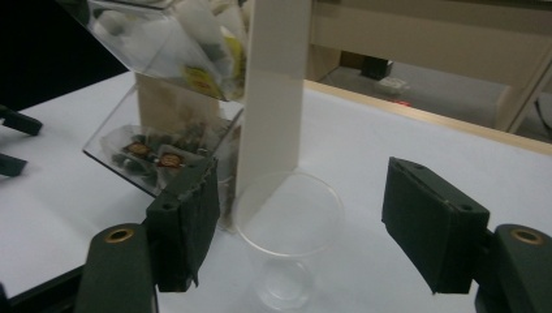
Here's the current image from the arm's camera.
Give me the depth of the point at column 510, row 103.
around 1408 mm
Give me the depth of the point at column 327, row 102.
around 478 mm
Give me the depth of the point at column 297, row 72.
around 267 mm
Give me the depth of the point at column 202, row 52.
around 183 mm
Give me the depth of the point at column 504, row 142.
around 403 mm
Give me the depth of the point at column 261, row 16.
around 193 mm
